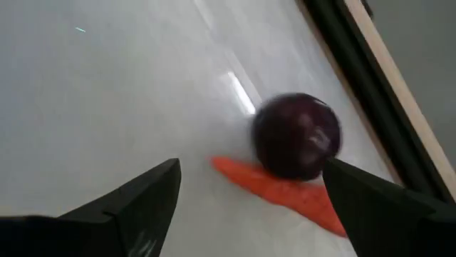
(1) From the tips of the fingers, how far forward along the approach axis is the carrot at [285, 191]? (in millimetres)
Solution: 76
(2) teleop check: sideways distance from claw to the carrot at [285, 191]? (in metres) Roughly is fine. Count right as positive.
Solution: +0.04
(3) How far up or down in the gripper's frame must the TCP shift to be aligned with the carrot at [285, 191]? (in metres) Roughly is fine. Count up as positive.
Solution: -0.06
